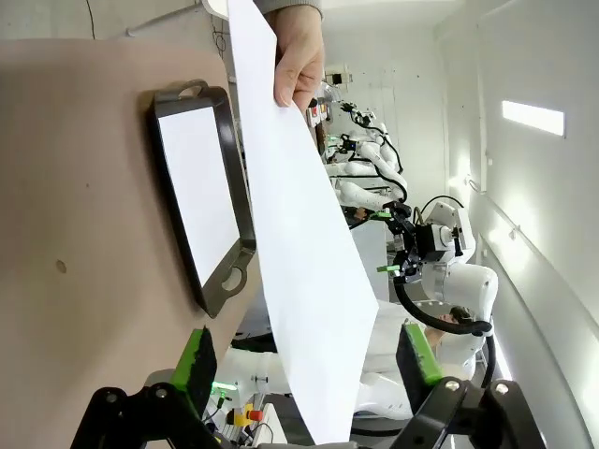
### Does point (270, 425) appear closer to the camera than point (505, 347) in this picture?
yes

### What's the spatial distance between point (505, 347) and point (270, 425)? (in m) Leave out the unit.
3.11

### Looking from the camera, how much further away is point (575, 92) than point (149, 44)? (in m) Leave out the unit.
1.24

